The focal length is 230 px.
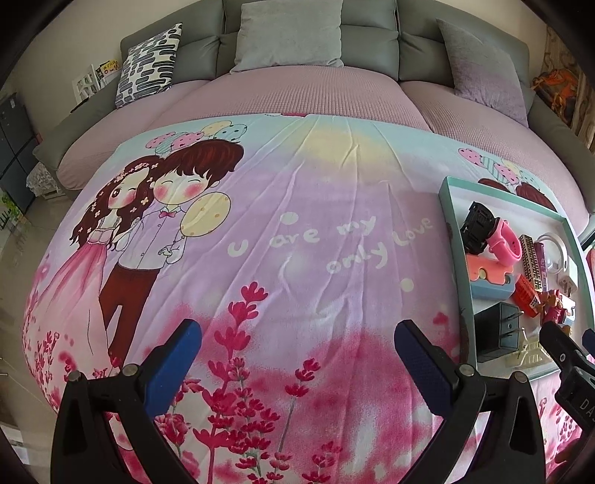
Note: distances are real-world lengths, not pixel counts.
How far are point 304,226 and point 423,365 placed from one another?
0.176 m

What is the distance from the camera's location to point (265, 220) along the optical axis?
236 millimetres

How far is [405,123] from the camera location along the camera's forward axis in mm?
384

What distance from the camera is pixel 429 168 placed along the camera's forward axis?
0.266 m

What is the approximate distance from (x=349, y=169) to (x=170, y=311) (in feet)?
0.848

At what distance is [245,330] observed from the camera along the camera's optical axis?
0.177 metres

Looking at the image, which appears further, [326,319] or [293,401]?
[326,319]

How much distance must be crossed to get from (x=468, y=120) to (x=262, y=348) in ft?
2.192

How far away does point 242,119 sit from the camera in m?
0.367

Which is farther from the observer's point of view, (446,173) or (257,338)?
(446,173)

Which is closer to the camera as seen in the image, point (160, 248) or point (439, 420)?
point (439, 420)

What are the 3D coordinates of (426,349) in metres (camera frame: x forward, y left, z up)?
(0.077, -0.053, -0.038)

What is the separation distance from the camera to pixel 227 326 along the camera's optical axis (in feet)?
0.588

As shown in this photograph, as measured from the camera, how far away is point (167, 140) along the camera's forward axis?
350 millimetres

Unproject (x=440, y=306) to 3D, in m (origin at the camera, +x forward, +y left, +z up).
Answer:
(0.174, -0.131, -0.045)

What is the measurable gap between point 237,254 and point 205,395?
132 millimetres

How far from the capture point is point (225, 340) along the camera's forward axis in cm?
17.3
